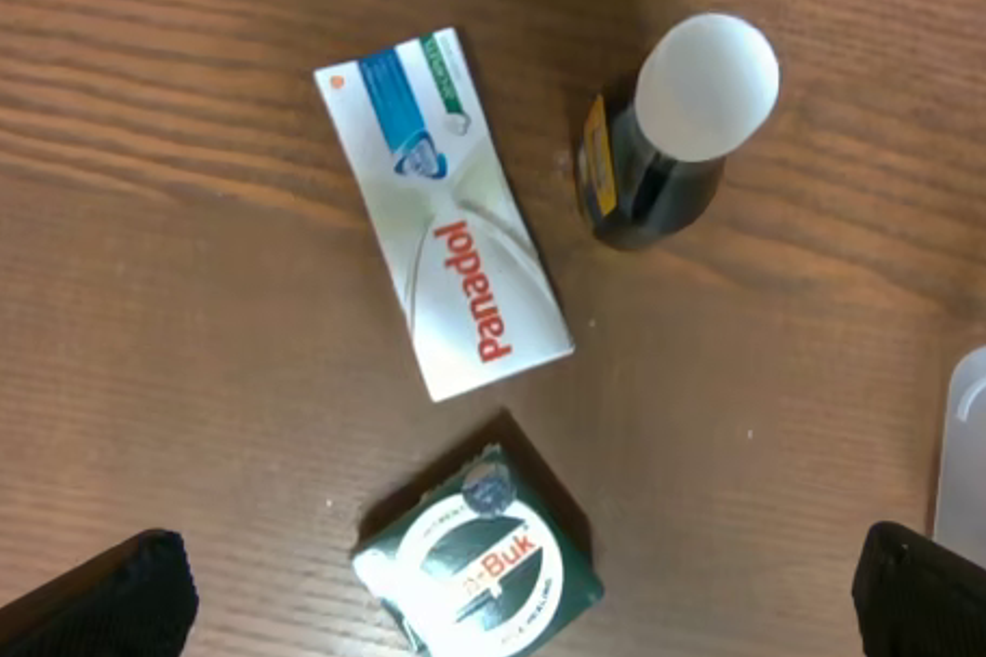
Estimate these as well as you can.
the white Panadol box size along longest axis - 11.7 cm.
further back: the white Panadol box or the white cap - The white Panadol box.
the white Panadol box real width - 4.6 cm.
